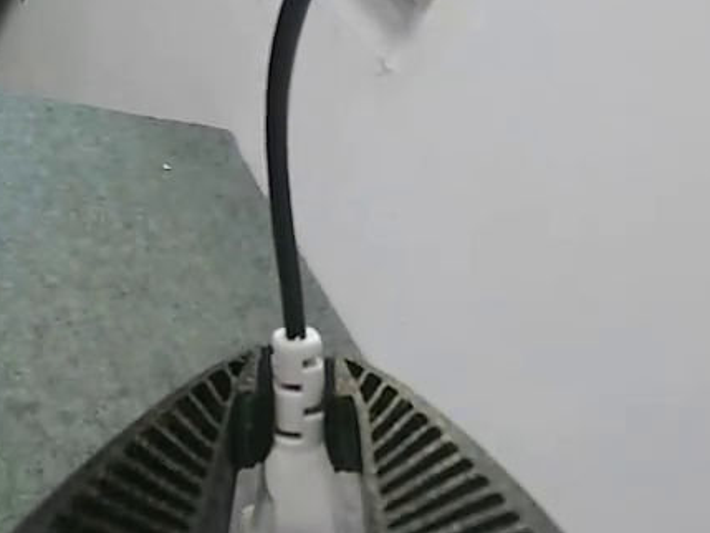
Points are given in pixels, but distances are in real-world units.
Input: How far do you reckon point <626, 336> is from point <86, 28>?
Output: 74.4 cm
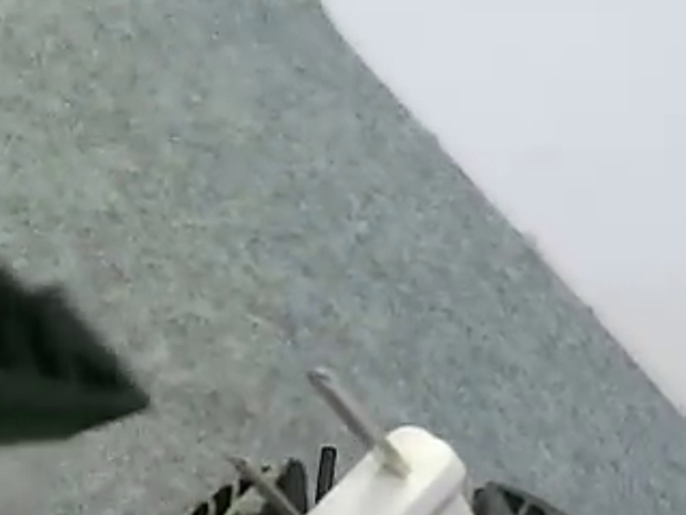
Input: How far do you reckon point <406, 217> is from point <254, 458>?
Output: 16.8 cm
